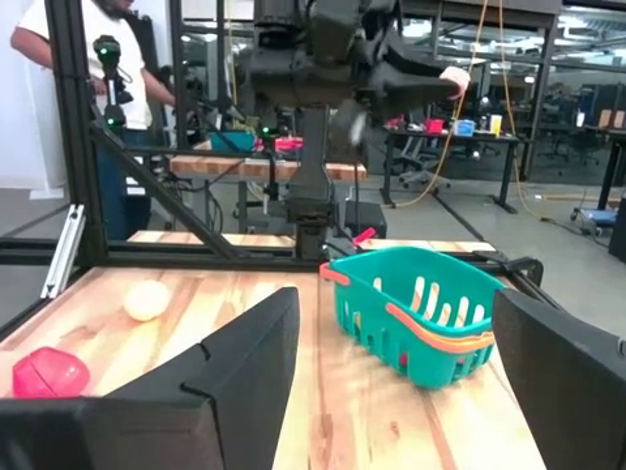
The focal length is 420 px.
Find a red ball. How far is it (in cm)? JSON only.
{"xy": [51, 374], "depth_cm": 38.2}
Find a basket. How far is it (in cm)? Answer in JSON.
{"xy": [414, 295], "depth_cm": 63.5}
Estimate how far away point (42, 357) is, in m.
0.389
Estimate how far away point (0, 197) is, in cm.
358.8
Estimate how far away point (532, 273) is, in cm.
78.4
